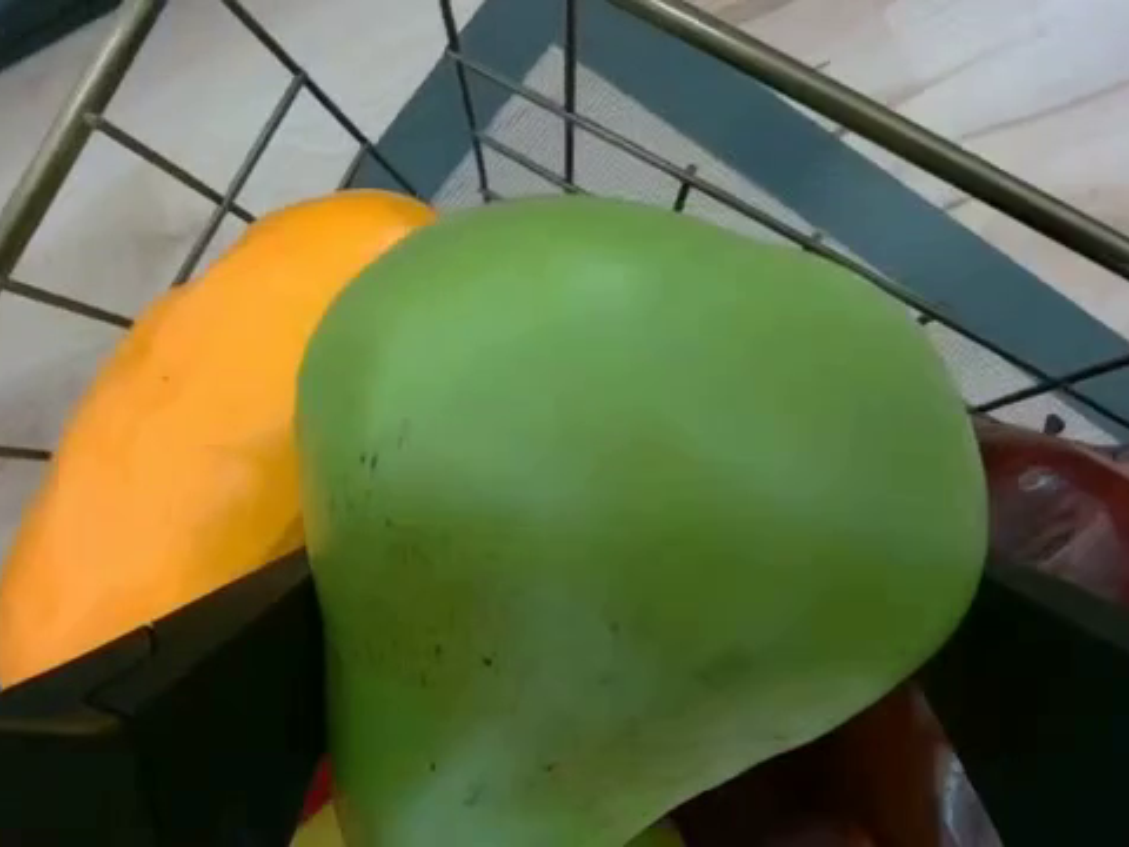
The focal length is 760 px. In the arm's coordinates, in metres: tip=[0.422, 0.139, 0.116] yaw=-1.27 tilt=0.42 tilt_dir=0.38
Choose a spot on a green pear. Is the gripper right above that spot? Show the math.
Green pear: pixel (645, 497)
Spot straight below the gripper: (625, 563)
Error right in the image: about 0.001 m
Error up in the image: about 0.010 m
Image right, in the arm's axes = (cos(yaw), sin(yaw)) = (cos(-1.27), sin(-1.27)) = (0.296, -0.955)
Image up, in the arm's axes = (-sin(yaw), cos(yaw)) = (0.955, 0.296)
Move = error right * image right + error up * image up = 0.001 * (0.296, -0.955) + 0.010 * (0.955, 0.296) = (0.010, 0.002) m
New position = tip + move = (0.422, 0.139) + (0.010, 0.002) = (0.432, 0.141) m
Length of the move = sqrt(0.010^2 + 0.002^2) = 0.010 m
Lined up (within 0.02 m)? 0.010 < 0.02, so yes
